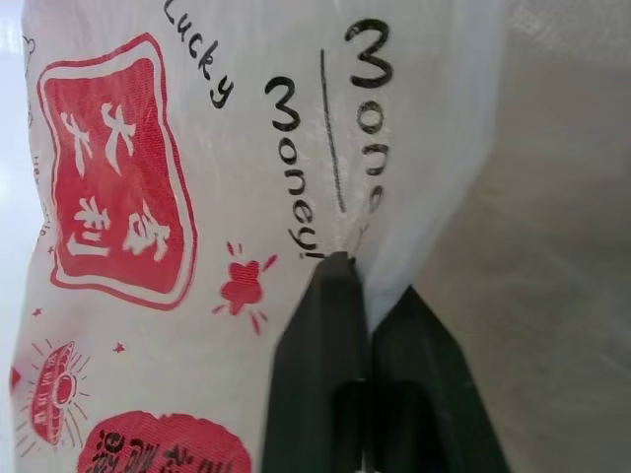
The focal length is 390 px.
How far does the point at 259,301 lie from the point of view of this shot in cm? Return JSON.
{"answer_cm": 12.5}
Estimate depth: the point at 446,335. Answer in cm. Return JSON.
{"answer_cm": 6.7}
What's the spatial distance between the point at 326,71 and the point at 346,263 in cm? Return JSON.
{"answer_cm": 4.9}
